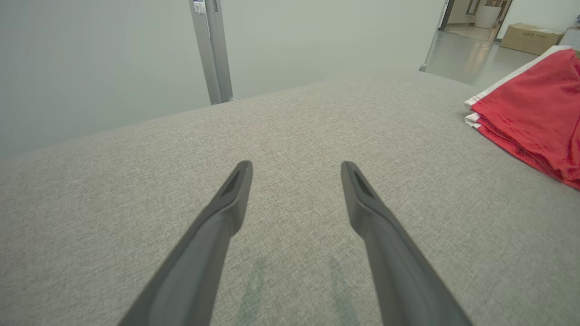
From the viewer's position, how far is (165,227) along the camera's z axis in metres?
0.155

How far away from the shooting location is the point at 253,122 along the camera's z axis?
0.274 metres

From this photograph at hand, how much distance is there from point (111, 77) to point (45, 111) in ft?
0.474

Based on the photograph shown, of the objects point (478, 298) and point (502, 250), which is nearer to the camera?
point (478, 298)

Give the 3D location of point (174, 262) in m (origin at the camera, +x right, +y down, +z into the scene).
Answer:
(-0.033, 0.030, 0.062)

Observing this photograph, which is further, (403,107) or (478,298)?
(403,107)

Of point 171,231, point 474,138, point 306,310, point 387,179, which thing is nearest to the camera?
point 306,310

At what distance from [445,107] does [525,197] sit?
0.604 ft

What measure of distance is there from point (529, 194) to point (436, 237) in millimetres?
131

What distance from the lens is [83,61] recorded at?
1.409ft

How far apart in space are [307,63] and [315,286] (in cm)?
74.9

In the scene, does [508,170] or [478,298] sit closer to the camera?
[478,298]

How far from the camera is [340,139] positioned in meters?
0.253

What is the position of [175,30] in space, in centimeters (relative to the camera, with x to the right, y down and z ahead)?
(-26.6, -29.6, 50.6)

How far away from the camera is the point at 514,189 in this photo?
206 mm

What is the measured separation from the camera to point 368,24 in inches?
30.69

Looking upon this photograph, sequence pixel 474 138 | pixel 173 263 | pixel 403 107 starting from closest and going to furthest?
pixel 173 263, pixel 474 138, pixel 403 107

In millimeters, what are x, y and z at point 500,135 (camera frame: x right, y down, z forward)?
(270, -28, 272)

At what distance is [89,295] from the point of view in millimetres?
118

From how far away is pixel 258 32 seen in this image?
62.4 cm

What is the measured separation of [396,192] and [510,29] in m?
3.651

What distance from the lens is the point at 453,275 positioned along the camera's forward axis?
0.464 feet

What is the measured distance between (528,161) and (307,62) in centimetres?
65.2
